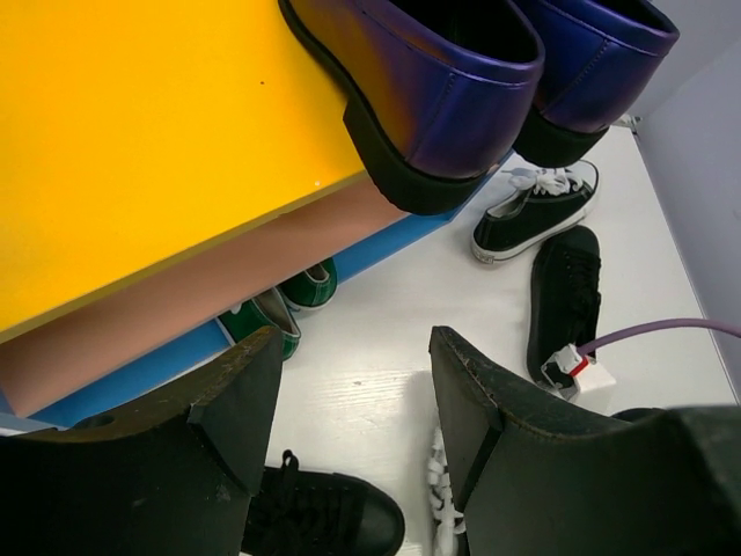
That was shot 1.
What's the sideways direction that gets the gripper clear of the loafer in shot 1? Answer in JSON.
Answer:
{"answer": "left"}
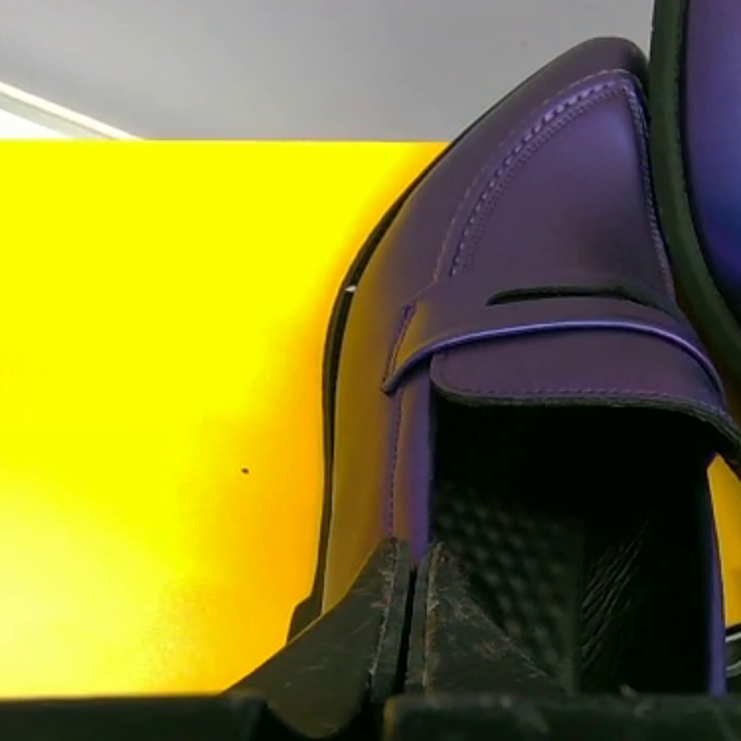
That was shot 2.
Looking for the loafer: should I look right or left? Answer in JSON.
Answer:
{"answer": "right"}
